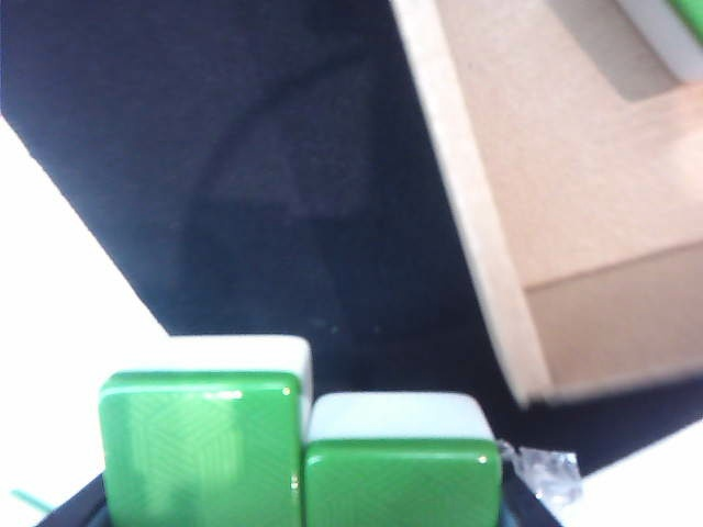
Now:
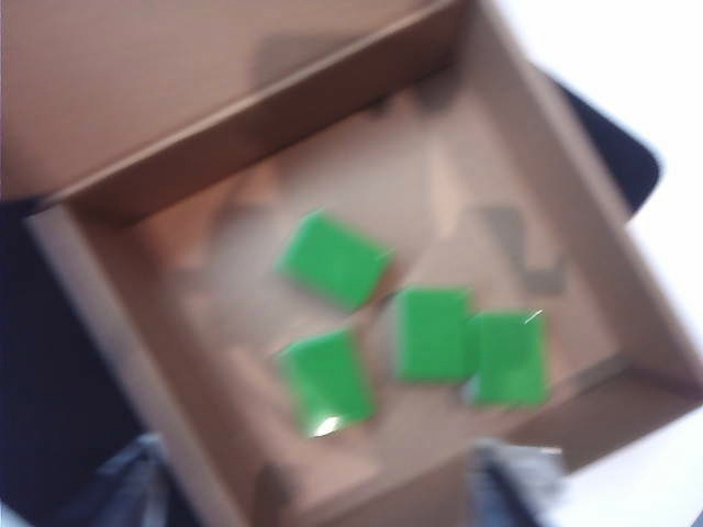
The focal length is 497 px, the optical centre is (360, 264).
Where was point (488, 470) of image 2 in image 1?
on the gripper
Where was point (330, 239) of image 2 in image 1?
out of view
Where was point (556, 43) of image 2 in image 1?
out of view
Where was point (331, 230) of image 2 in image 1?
out of view
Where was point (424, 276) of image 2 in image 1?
out of view
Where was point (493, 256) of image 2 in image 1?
out of view
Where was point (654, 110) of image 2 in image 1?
out of view
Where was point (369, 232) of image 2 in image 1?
out of view
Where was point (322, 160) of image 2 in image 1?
out of view
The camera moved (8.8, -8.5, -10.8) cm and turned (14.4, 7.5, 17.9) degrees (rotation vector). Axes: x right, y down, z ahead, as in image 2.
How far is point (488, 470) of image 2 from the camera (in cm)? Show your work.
Match in image 1: it moves with the camera, so can't triangulate
Depth: about 8.9 cm
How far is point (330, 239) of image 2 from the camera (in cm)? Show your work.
Match in image 1: out of view, so can't triangulate
Depth: about 22.9 cm
